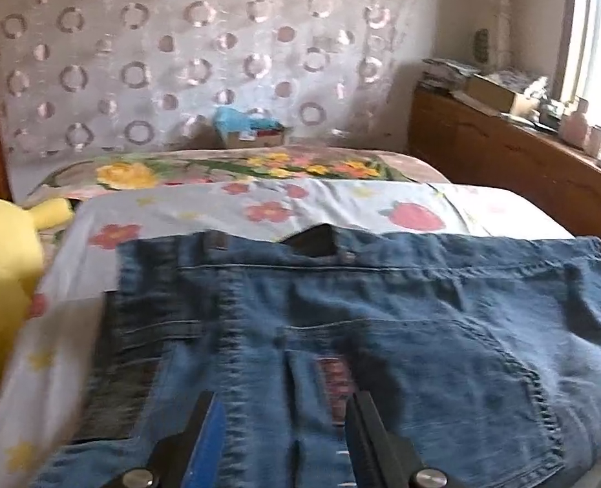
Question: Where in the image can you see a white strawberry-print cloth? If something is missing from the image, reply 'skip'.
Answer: (265, 206)

